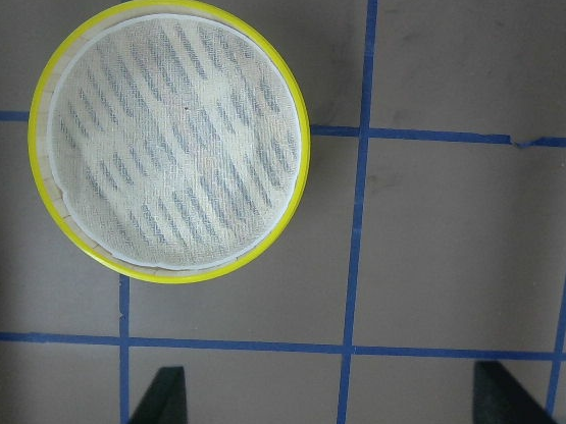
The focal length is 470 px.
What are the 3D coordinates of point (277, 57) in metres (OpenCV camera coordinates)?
(-0.004, -0.119, 0.358)

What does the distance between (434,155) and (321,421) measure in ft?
1.061

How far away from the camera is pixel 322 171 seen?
0.488 meters

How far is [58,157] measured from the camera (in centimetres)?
39.2

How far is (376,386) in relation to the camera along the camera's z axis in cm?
53.5

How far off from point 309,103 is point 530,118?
0.229 metres

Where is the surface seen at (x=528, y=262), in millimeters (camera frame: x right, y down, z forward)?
(267, 55, 507)

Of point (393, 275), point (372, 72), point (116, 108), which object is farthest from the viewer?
point (393, 275)

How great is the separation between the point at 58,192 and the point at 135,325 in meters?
0.193

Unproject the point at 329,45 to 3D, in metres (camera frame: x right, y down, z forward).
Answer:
(0.047, -0.166, 0.464)

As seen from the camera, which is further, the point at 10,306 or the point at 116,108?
the point at 10,306

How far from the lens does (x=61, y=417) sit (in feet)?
1.781

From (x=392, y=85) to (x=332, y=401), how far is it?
35.3cm

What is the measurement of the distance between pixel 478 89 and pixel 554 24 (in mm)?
97

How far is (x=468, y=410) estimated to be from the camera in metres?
0.540

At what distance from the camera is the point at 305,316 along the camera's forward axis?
1.703 feet

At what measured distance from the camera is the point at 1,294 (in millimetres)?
515

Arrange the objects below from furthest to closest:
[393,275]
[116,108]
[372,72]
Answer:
[393,275] → [372,72] → [116,108]

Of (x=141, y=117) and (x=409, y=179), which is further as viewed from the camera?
(x=409, y=179)

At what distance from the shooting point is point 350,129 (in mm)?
480

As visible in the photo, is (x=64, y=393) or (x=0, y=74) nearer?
(x=0, y=74)

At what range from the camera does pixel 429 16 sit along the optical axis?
1.503ft

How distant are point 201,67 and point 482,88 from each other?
0.284 metres
